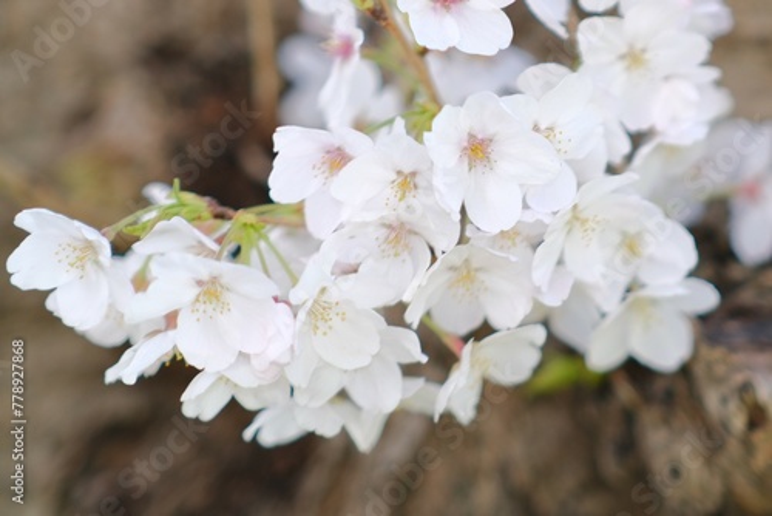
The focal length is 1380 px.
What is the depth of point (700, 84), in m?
0.37
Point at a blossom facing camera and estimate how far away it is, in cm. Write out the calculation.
Position in the image: (64, 266)
Opposite edges: (23, 212), (102, 319)
Size in the image = sqrt((102 - 23)**2 + (319 - 212)**2) = 133 px
Actual size ~ 3.1 cm
Depth = focal length * actual size / size in the image = 1380 * 3.1 / 133 = 32.2 cm
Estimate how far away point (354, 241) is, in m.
0.32
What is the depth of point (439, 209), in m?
0.31
